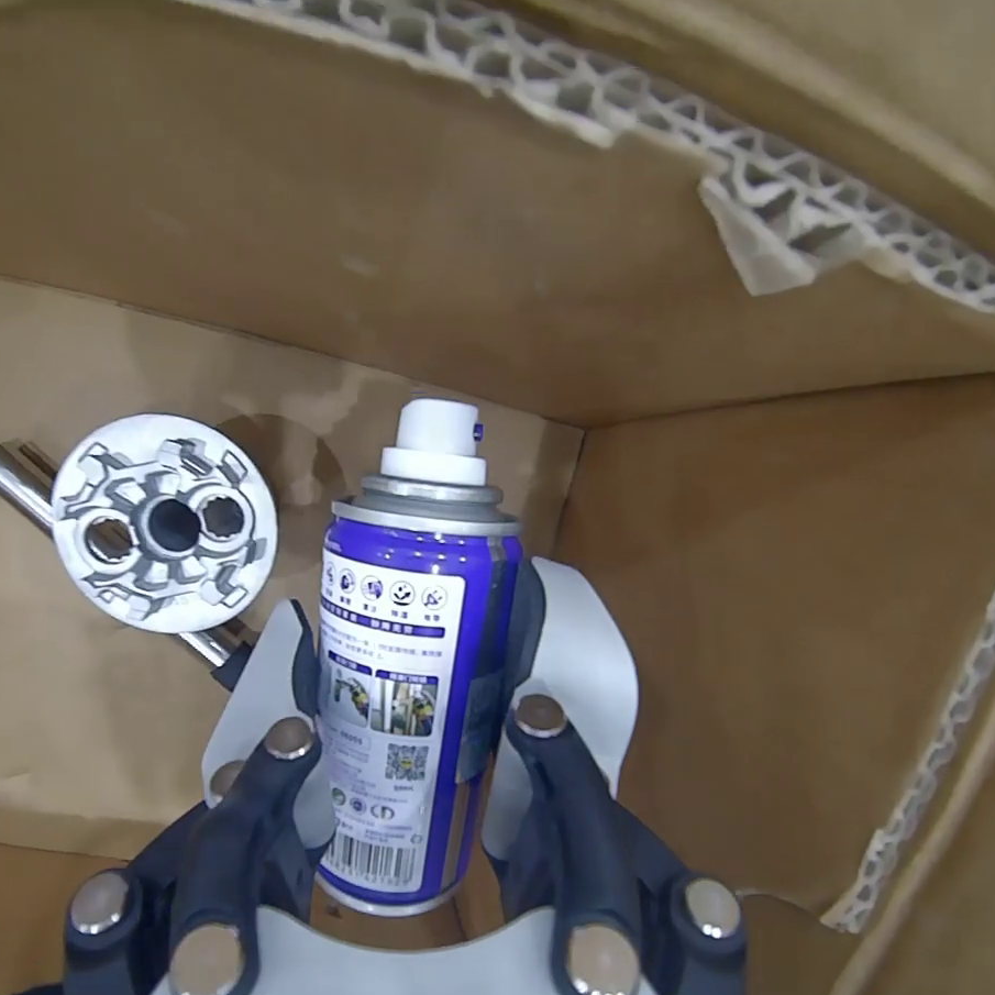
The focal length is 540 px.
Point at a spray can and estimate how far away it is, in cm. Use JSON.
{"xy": [423, 555], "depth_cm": 9.6}
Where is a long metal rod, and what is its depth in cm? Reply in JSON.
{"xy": [18, 471], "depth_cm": 16.4}
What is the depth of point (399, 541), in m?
0.098
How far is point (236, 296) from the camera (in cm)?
13.3
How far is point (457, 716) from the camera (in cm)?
10.4
